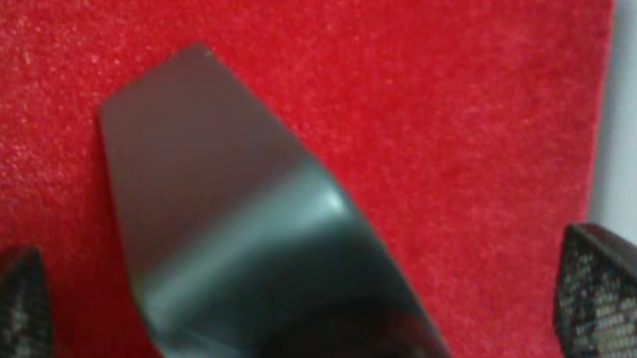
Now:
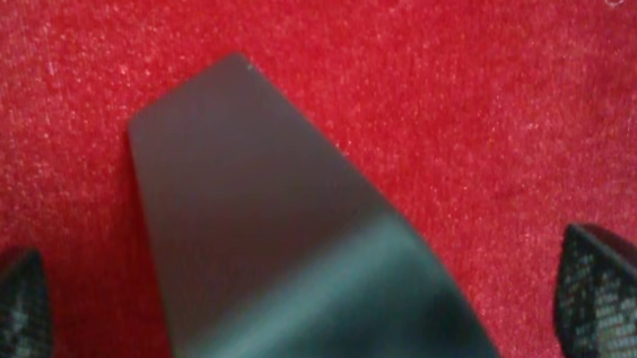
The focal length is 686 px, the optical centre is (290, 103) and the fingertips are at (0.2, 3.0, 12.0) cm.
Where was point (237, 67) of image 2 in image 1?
[198, 55]
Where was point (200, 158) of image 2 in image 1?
[164, 131]
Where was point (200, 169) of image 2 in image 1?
[164, 140]
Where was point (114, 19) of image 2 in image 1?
[85, 13]
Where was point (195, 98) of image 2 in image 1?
[161, 83]
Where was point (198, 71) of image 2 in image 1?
[163, 60]
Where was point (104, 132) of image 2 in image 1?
[78, 117]
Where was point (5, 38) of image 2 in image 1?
out of view
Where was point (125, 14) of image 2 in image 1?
[95, 7]
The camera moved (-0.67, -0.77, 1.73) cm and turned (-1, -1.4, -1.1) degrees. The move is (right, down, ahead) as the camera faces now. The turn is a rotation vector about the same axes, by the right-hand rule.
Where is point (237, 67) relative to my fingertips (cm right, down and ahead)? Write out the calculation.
In image 1: (198, 55)
Lens distortion: small
With the camera's turn undone = (198, 55) rotated by (1, 1.4, 1.1) degrees = (216, 42)
Parallax in y = 42 - 67 = -25 px
Pixels from centre = 42 - 103 = -61 px
Depth = (focal length * move down - pixels from centre * move ahead) / parallax = (686 * (-0.77) - (-61) * 1.73) / (-25) = (-528.22 - (-105.53)) / (-25) = -422.69 / (-25) = 16.9 cm
Right of the camera = (x - centre x) * depth / focal length = (237 - 290) * 16.9 / 686 = -1.3 cm
Down from the camera = (y - centre y) * depth / focal length = (67 - 103) * 16.9 / 686 = -0.9 cm
Offset = (right, down, depth) - fingertips = (-1.3, -0.9, 16.9) - (0.2, 3.0, 12.0) = (-1.5, -3.9, 4.9) cm
Between the fingers? no
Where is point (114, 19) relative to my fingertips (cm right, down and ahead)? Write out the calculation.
In image 1: (85, 13)
Lens distortion: small
With the camera's turn undone = (85, 13) rotated by (1, 1.4, 1.1) degrees = (105, -2)
Parallax in y = -2 - 19 = -21 px
Pixels from centre = -2 - 103 = -105 px
Depth = (focal length * move down - pixels from centre * move ahead) / parallax = (686 * (-0.77) - (-105) * 1.73) / (-21) = (-528.22 - (-181.65)) / (-21) = -346.57 / (-21) = 16.5 cm
Right of the camera = (x - centre x) * depth / focal length = (114 - 290) * 16.5 / 686 = -4.2 cm
Down from the camera = (y - centre y) * depth / focal length = (19 - 103) * 16.5 / 686 = -2.0 cm
Offset = (right, down, depth) - fingertips = (-4.2, -2.0, 16.5) - (0.2, 3.0, 12.0) = (-4.4, -5.0, 4.5) cm
Between the fingers? no
